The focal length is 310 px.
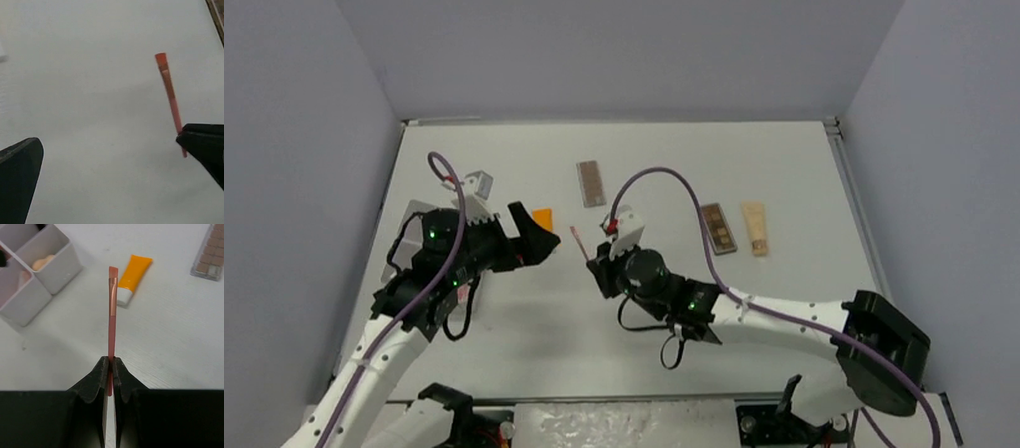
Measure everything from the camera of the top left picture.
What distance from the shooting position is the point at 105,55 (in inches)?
15.56

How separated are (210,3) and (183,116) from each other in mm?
200

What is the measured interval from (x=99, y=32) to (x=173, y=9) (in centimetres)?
13.8

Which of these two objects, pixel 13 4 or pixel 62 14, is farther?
pixel 62 14

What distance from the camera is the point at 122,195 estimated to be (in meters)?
0.380

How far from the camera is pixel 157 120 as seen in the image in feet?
1.376

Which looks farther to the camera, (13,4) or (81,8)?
(81,8)

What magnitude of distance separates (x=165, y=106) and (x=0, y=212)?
33.8cm

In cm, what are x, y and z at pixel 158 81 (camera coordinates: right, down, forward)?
(6.6, -4.2, 42.9)

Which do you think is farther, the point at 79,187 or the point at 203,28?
the point at 203,28

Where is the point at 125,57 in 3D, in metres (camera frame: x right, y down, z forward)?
(0.019, -0.072, 0.409)

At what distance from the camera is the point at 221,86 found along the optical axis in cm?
48.7

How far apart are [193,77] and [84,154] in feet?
0.687

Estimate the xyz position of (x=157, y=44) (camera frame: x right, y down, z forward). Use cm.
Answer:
(6.6, -9.6, 43.7)

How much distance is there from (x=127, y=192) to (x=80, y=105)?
0.122 meters

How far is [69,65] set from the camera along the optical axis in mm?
371

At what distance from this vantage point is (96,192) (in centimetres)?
36.5

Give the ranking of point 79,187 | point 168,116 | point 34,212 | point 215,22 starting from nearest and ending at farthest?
point 34,212, point 79,187, point 168,116, point 215,22

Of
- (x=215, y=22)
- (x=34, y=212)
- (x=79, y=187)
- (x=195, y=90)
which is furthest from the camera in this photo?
(x=215, y=22)

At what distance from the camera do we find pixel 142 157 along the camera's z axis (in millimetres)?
401

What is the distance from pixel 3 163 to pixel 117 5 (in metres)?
0.343

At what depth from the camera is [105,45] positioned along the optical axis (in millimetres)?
397

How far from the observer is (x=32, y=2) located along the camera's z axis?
360 mm
